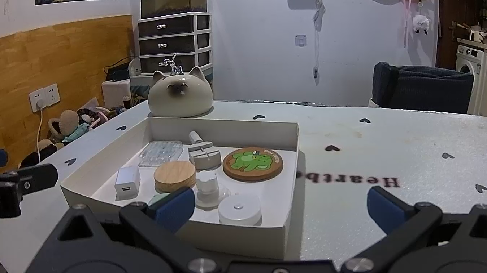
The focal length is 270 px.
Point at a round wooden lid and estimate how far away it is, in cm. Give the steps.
Pixel: (250, 164)
Opposite edges: (222, 164), (283, 164)
Size in pixels = 283 − 222 = 61 px
True size ≈ 9.7 cm
Depth = focal length × true size ÷ size in pixels = 270 × 9.7 ÷ 61 = 42.9 cm
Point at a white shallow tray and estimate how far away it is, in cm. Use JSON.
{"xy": [91, 184], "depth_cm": 34.0}
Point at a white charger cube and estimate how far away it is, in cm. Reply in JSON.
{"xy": [127, 181], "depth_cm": 34.2}
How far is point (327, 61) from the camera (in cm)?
128.0
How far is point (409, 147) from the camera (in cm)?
49.4
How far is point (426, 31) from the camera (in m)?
1.071
